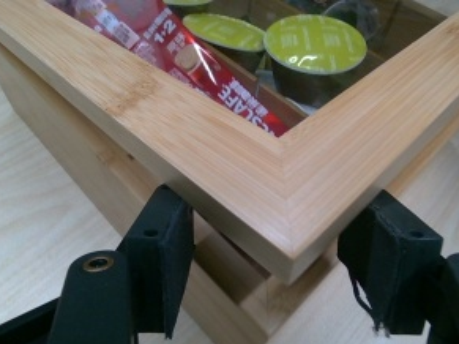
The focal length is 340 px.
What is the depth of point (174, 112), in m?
0.089
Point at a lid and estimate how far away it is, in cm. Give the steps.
Pixel: (314, 43)
Endpoints: (265, 44), (365, 44)
Apparent size = 365 - 265 = 100 px
Real size ≈ 5.2 cm
Distance from the camera = focal length × real size / apparent size = 340 × 5.2 / 100 = 17.7 cm
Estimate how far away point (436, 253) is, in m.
0.069
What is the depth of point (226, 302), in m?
0.095
